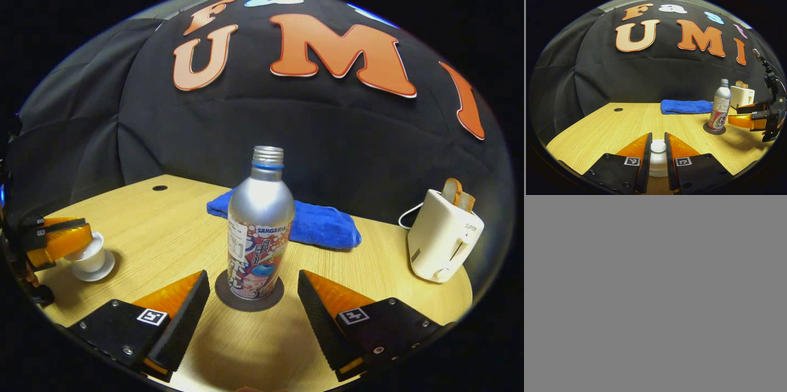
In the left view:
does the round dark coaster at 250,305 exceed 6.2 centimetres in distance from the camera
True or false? True.
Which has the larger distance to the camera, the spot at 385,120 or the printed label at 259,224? The spot at 385,120.
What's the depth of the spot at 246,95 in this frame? 33.1 centimetres.
